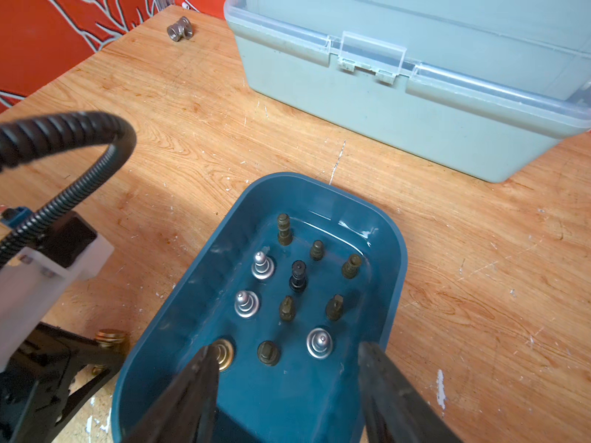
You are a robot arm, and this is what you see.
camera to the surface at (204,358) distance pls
3.3 inches.
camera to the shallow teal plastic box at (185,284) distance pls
8.3 inches.
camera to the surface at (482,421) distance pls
8.7 inches.
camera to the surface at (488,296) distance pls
10.6 inches.
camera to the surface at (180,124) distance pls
15.4 inches.
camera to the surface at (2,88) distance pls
17.7 inches.
